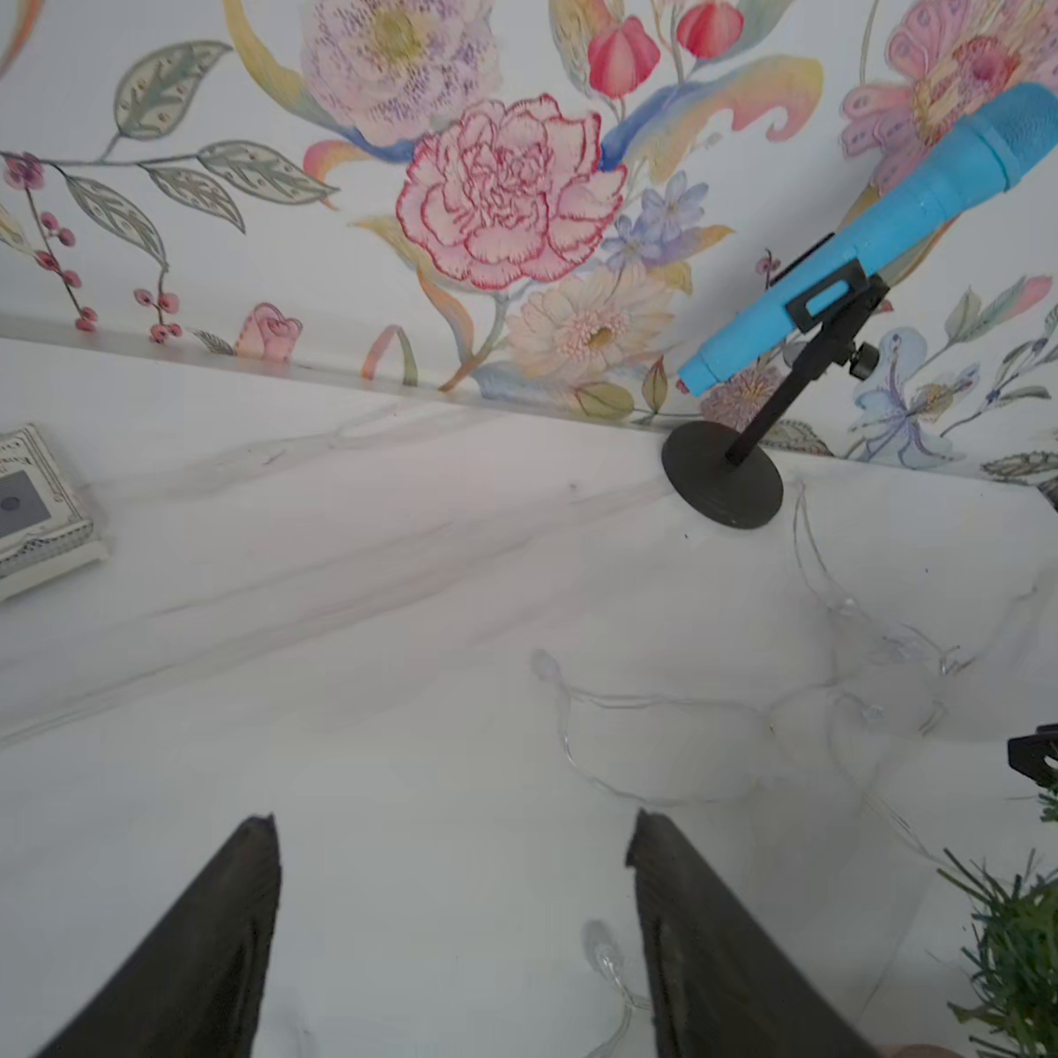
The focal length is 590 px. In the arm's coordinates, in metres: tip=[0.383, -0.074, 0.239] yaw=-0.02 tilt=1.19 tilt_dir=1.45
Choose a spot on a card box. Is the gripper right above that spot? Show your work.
Card box: at (9, 499)
Where the gripper would land: (331, 981)
Offset right in the picture ≈ -0.211 m
Offset up in the picture ≈ 0.203 m
Picture right, in the arm's axes = (cos(yaw), sin(yaw)) = (cos(-0.02), sin(-0.02)) = (1.000, -0.020)
Picture up, in the arm's axes = (-sin(yaw), cos(yaw)) = (0.020, 1.000)
Move = offset right * picture right + offset up * picture up = -0.211 * (1.000, -0.020) + 0.203 * (0.020, 1.000) = (-0.207, 0.207) m
New position = tip + move = (0.383, -0.074) + (-0.207, 0.207) = (0.176, 0.133) m
Distance to move = sqrt((-0.207)^2 + 0.207^2) = 0.293 m
Lined up (within 0.02 m)? 0.293 >= 0.02, so no
